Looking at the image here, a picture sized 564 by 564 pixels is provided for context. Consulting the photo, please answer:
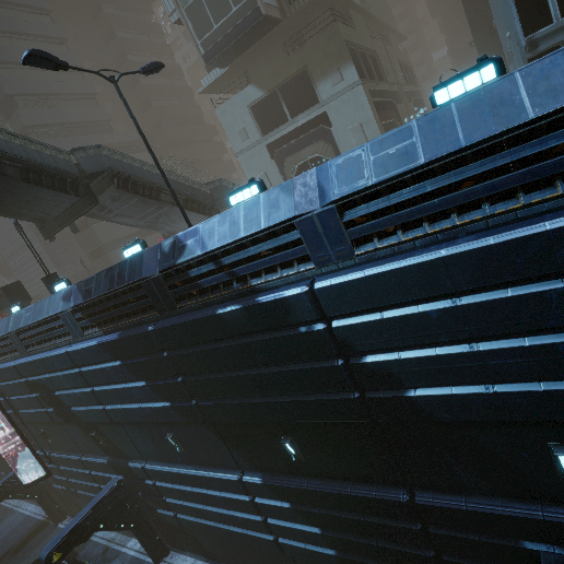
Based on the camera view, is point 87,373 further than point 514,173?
Yes

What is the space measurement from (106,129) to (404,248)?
4291 cm

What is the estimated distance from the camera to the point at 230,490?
43.1 feet

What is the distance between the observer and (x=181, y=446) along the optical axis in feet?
45.8

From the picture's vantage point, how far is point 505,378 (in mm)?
6130

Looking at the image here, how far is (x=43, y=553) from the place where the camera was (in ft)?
51.5

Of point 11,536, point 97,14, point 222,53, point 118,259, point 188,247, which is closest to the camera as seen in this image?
point 188,247

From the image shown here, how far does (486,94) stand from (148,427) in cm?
1547

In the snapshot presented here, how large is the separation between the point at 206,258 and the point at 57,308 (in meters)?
9.30

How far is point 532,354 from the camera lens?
5.70 metres

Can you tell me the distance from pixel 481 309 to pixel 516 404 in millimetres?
2019

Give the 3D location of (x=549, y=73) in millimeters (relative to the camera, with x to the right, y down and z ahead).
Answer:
(3887, -3030, 4627)

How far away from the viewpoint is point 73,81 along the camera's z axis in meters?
37.3

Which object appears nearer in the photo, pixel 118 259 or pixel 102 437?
pixel 102 437

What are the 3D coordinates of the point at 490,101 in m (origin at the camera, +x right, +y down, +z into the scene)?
(3.28, -2.86, 5.11)

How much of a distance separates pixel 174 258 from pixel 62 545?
1432cm

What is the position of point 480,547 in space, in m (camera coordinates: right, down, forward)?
(4.66, 6.16, 8.29)

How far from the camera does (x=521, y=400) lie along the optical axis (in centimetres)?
616

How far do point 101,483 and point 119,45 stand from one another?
47.8 meters

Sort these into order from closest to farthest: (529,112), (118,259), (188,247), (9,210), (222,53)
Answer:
(529,112), (188,247), (9,210), (222,53), (118,259)

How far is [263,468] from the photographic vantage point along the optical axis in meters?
11.8

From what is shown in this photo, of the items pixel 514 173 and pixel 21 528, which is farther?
pixel 21 528

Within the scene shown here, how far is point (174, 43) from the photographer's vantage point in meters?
67.4
